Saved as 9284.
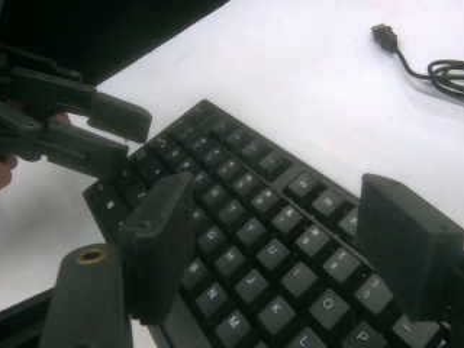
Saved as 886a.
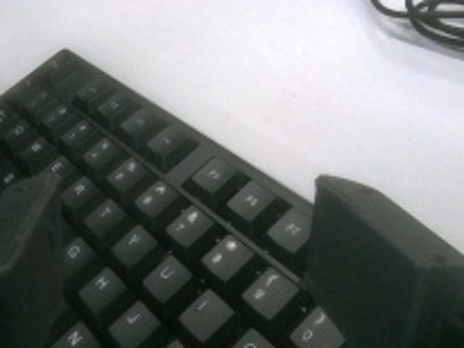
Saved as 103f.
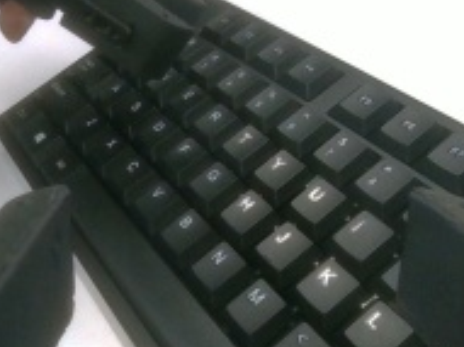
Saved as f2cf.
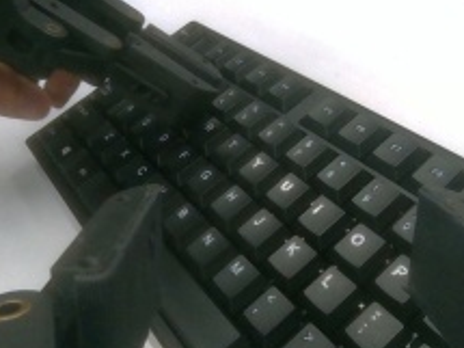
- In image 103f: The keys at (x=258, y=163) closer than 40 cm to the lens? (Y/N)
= Y
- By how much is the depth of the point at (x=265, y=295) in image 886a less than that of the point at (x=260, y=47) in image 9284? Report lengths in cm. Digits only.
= 18.5
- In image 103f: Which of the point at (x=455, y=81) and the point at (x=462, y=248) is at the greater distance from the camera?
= point at (x=455, y=81)
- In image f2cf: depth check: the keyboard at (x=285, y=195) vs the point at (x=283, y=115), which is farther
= point at (x=283, y=115)
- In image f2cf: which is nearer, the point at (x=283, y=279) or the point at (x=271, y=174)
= point at (x=283, y=279)
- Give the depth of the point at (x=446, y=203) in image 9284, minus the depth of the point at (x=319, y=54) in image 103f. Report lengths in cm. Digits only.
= -4.9
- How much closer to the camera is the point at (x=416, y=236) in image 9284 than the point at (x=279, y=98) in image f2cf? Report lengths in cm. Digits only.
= 15.2
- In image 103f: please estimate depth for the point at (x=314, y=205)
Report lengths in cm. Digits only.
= 17.1
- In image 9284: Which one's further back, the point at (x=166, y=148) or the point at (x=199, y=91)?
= point at (x=199, y=91)
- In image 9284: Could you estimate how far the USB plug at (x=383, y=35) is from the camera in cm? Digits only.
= 27.4
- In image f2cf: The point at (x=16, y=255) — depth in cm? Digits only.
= 23.6
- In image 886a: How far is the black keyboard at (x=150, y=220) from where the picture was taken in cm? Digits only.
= 18.1
